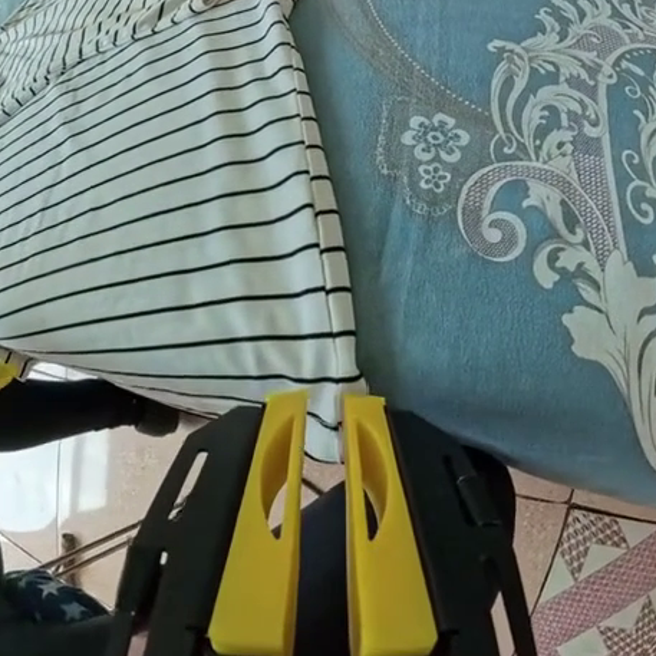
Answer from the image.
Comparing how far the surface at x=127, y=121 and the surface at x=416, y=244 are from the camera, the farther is the surface at x=127, y=121.
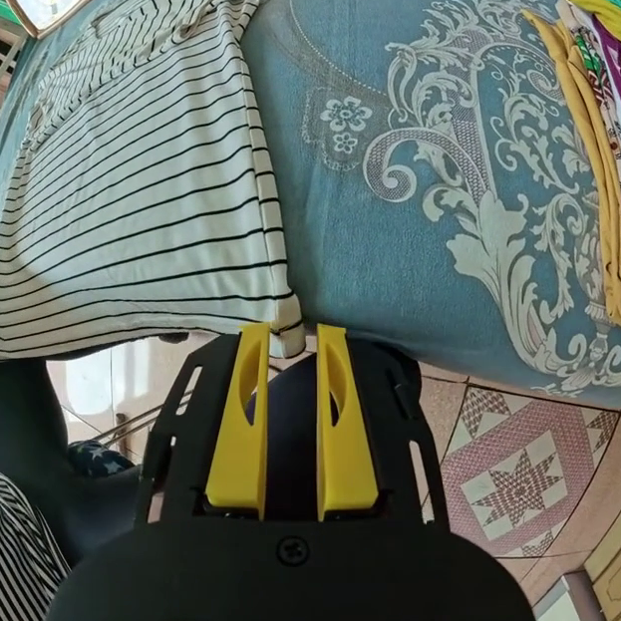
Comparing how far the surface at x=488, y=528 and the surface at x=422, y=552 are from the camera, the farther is the surface at x=488, y=528.
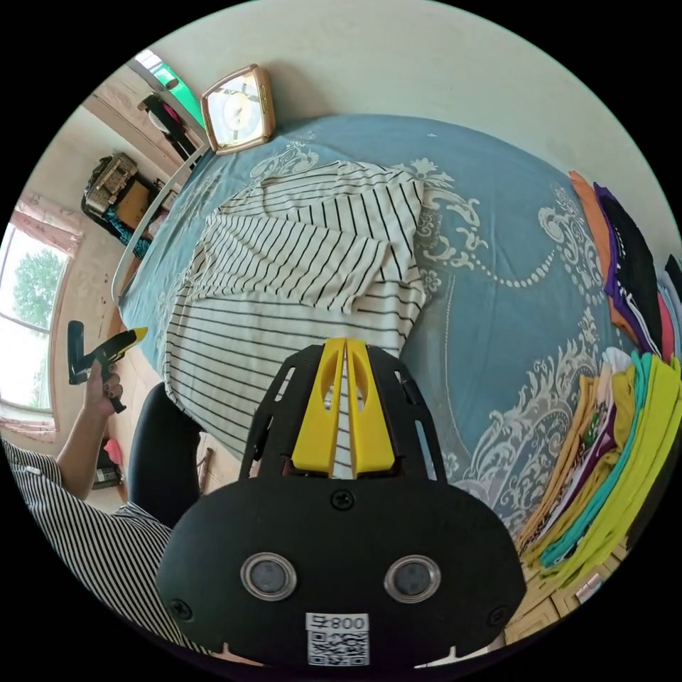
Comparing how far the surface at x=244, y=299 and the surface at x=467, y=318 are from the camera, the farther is the surface at x=244, y=299.
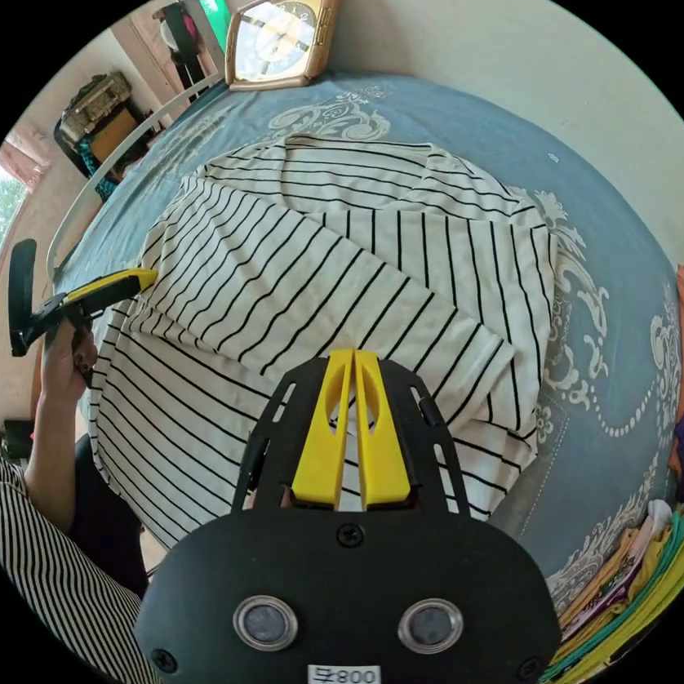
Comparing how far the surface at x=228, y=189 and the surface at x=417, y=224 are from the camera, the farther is the surface at x=228, y=189.
